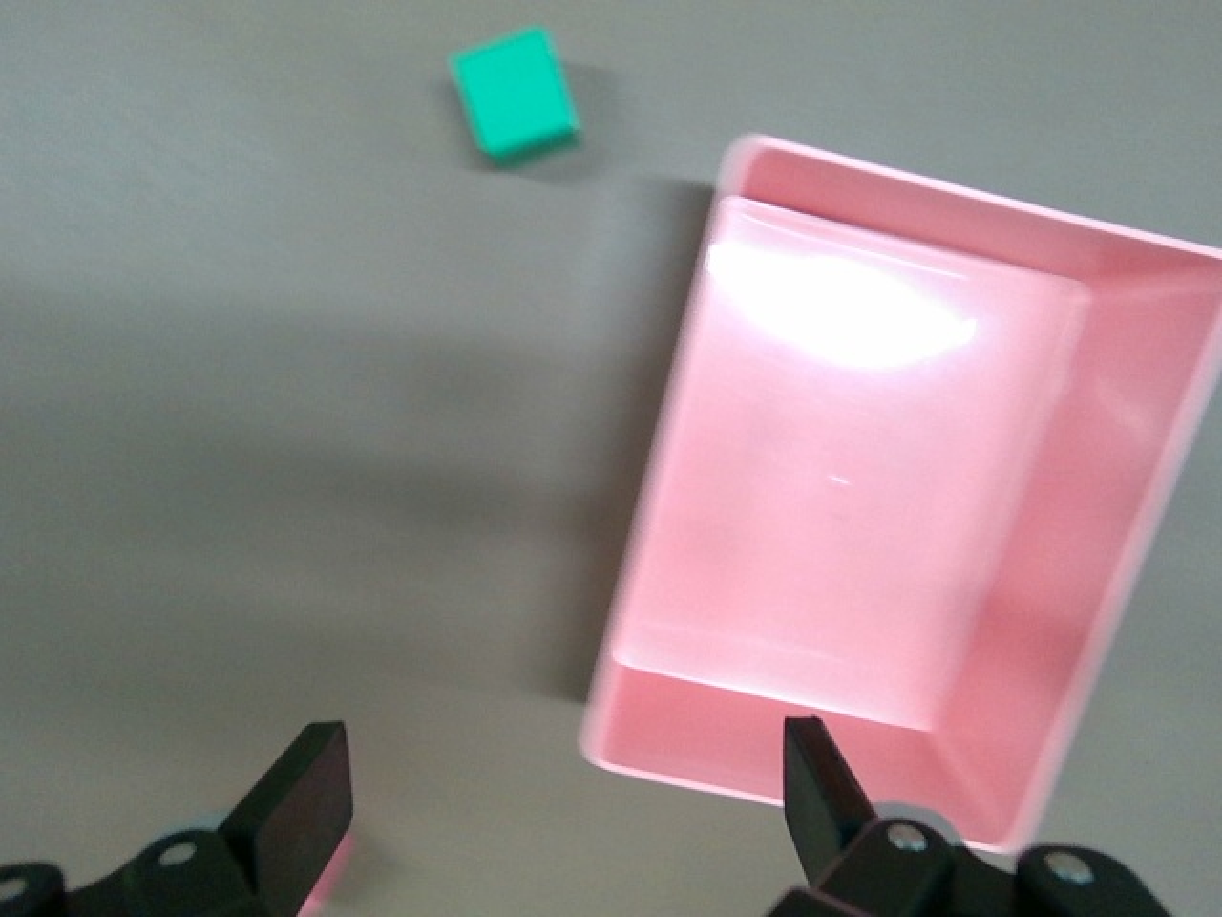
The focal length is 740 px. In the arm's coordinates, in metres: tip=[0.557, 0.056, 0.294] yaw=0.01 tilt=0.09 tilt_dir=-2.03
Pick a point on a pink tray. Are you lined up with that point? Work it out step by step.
Pink tray: at (940, 392)
Where the gripper would land: (611, 466)
Gap right in the picture ≈ 0.198 m
Gap up in the picture ≈ 0.042 m
Picture right, in the arm's axes = (cos(yaw), sin(yaw)) = (cos(0.01), sin(0.01)) = (1.000, 0.010)
Picture up, in the arm's axes = (-sin(yaw), cos(yaw)) = (-0.010, 1.000)
Move = gap right · picture right + gap up · picture up = 0.198 · (1.000, 0.010) + 0.042 · (-0.010, 1.000) = (0.198, 0.044) m
New position = tip + move = (0.557, 0.056) + (0.198, 0.044) = (0.755, 0.100) m
Length of the move = √(0.198² + 0.044²) = 0.203 m
Lined up (within 0.02 m)? 0.203 ≥ 0.02, so no
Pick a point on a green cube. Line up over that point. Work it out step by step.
Green cube: at (510, 77)
Where the gripper would land: (611, 466)
Gap right in the picture ≈ -0.045 m
Gap up in the picture ≈ 0.208 m
Picture right, in the arm's axes = (cos(yaw), sin(yaw)) = (cos(0.01), sin(0.01)) = (1.000, 0.010)
Picture up, in the arm's axes = (-sin(yaw), cos(yaw)) = (-0.010, 1.000)
Move = gap right · picture right + gap up · picture up = -0.045 · (1.000, 0.010) + 0.208 · (-0.010, 1.000) = (-0.047, 0.208) m
New position = tip + move = (0.557, 0.056) + (-0.047, 0.208) = (0.510, 0.264) m
Length of the move = √((-0.047)² + 0.208²) = 0.213 m
Lined up before moving (within 0.02 m)? 0.213 ≥ 0.02, so no
